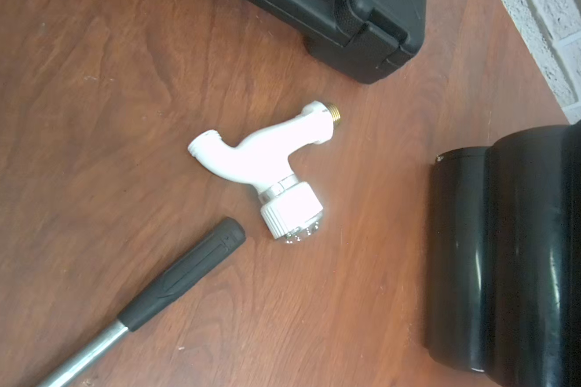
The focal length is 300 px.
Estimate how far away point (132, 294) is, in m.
0.164
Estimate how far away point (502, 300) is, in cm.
24.4
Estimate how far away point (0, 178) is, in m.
0.135
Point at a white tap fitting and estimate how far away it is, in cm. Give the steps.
Pixel: (255, 163)
Opposite edges: (263, 128), (294, 241)
Apparent size = sqrt((294 - 263)^2 + (241 - 128)^2) = 117 px
True size ≈ 7.0 cm
Depth = focal length * true size / apparent size = 300 * 7.0 / 117 = 17.9 cm
